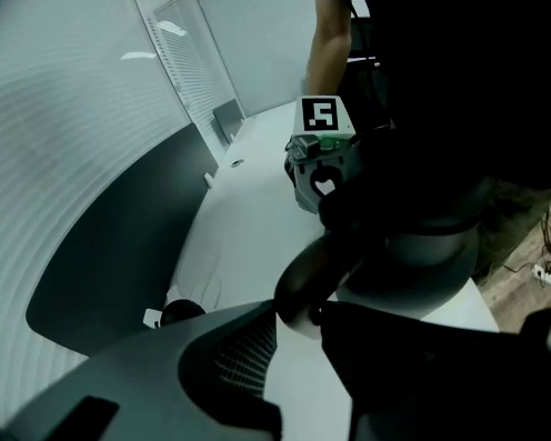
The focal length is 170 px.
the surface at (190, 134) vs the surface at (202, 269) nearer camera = The surface at (202, 269).
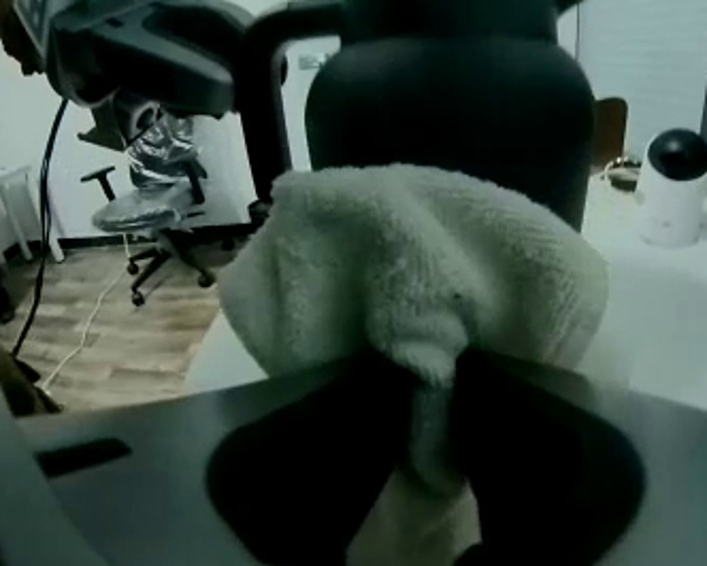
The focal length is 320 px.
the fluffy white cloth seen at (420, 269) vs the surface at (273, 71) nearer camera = The fluffy white cloth seen at (420, 269).
